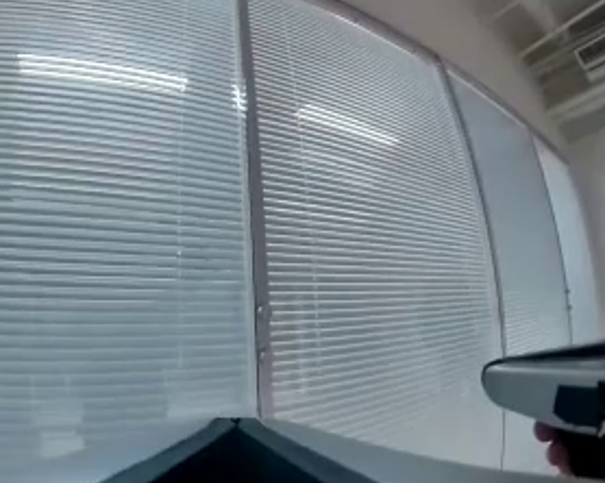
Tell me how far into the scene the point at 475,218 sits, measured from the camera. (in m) Approximately 1.282m.
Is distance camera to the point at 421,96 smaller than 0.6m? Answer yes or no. No.
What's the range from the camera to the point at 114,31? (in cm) 64.0cm or so.
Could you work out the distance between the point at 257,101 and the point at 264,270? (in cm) They're about 44.6cm apart.
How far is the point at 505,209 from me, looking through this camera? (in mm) The depth is 1463mm.
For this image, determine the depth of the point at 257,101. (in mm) Close to 820mm.
